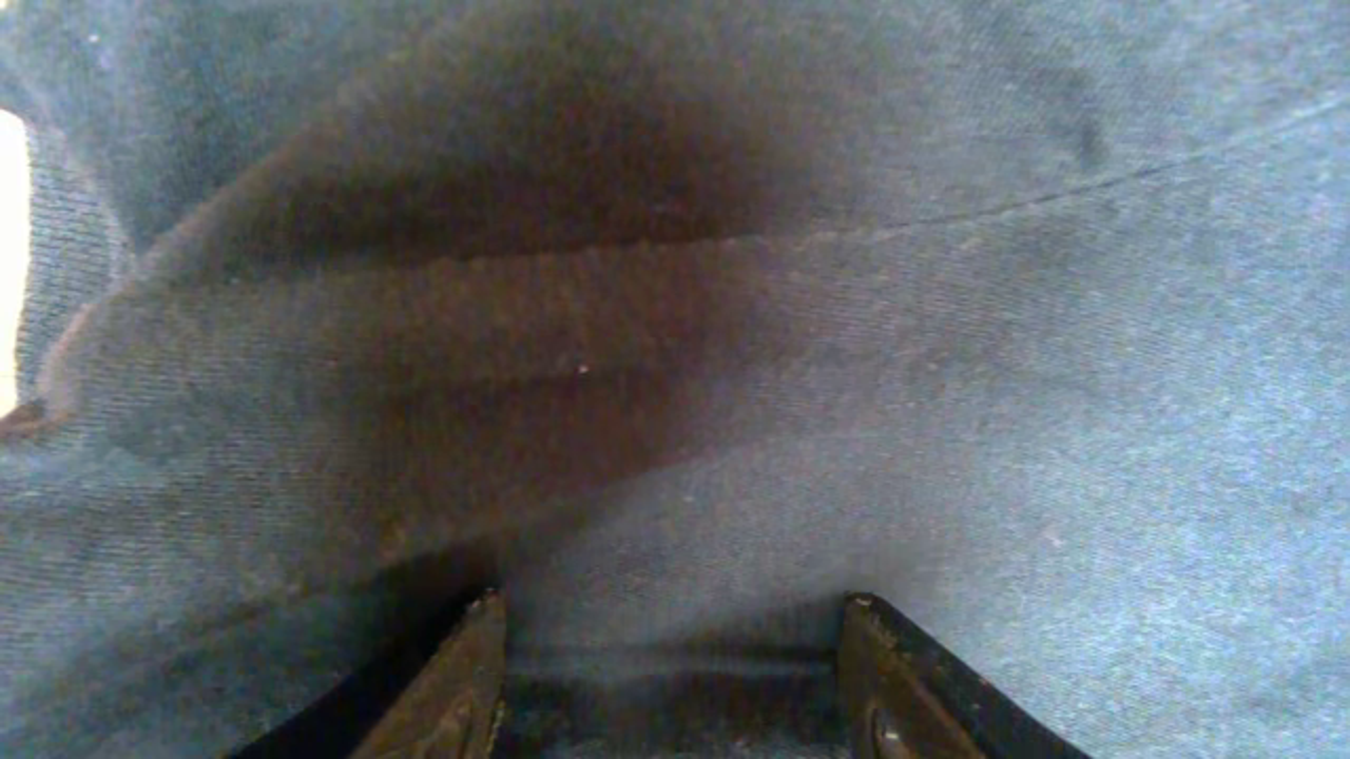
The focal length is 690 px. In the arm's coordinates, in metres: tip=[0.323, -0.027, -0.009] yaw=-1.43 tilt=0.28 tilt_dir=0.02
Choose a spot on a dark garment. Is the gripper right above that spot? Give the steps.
Dark garment: at (709, 313)
Going straight down, the gripper lands at: (670, 617)
Offset right in the image ≈ 0.005 m
Offset up in the image ≈ 0.043 m
Image right, in the arm's axes = (cos(yaw), sin(yaw)) = (cos(-1.43), sin(-1.43)) = (0.140, -0.990)
Image up, in the arm's axes = (-sin(yaw), cos(yaw)) = (0.990, 0.140)
Move = offset right × image right + offset up × image up = 0.005 × (0.140, -0.990) + 0.043 × (0.990, 0.140) = (0.043, 0.001) m
Target = tip + move = (0.323, -0.027) + (0.043, 0.001) = (0.366, -0.026) m
Distance to move = √(0.043² + 0.001²) = 0.043 m
Lined up (within 0.02 m)? 0.043 ≥ 0.02, so no
